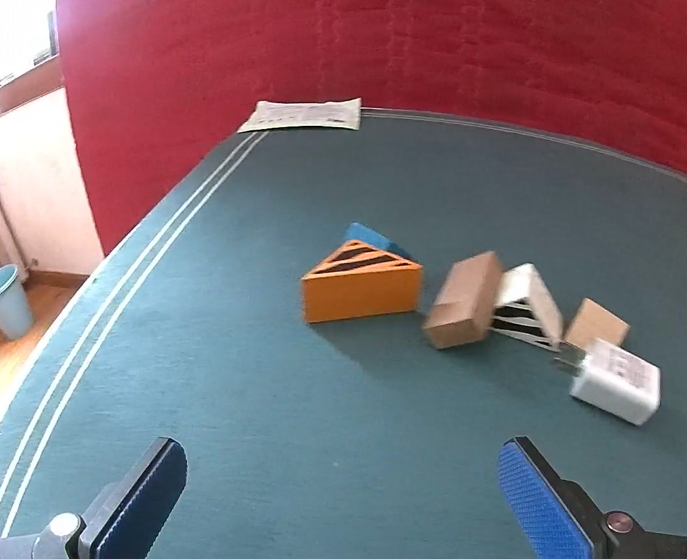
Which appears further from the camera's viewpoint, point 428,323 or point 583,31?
point 583,31

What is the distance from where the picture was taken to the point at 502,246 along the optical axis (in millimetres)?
254

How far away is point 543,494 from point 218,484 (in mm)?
117

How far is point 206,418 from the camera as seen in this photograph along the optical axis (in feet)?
0.506

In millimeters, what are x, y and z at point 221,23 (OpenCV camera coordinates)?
(-183, -397, 483)

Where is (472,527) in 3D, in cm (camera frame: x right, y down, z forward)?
(4.8, 8.9, 11.6)

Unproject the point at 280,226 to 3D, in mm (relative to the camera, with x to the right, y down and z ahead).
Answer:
(-44, -38, 273)

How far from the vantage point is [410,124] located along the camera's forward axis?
17.83 inches

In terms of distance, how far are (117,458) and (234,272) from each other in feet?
0.425

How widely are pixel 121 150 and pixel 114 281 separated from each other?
0.546 metres

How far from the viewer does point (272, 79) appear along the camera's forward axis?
527 millimetres

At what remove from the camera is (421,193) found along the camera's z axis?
31.0 cm

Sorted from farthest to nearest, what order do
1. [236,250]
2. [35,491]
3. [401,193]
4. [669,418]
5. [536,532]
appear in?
[401,193]
[236,250]
[669,418]
[35,491]
[536,532]

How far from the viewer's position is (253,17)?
473 millimetres

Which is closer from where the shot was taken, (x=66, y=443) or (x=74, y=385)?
(x=66, y=443)

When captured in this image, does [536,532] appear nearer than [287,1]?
Yes

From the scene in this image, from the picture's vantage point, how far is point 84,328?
19.7 centimetres

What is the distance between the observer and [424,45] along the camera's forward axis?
46.5cm

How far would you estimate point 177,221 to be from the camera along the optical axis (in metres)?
0.286

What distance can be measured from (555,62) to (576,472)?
540 mm

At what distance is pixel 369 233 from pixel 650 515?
8.32 inches

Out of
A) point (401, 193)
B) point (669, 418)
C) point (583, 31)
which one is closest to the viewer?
point (669, 418)

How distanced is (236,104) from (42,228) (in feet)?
4.154
